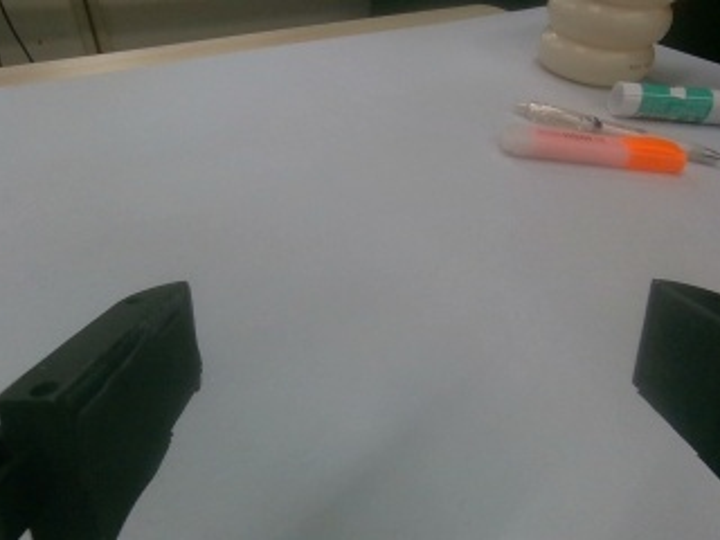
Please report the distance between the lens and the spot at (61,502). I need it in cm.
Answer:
About 6.3 centimeters from the camera.
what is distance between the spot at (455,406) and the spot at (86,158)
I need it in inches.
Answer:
I'd say 9.6 inches.
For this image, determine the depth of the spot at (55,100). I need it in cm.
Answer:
Its depth is about 32.8 centimeters.
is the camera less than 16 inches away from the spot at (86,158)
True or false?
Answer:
True.
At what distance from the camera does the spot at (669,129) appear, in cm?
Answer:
Maybe 37.1 centimeters.
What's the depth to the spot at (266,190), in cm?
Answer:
Depth: 27.1 centimeters.
